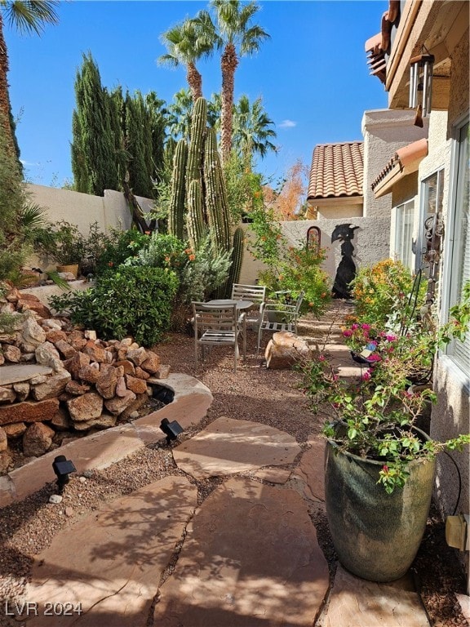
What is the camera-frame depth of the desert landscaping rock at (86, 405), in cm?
359.6
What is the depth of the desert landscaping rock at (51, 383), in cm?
353.9
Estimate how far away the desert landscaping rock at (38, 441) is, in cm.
335.5
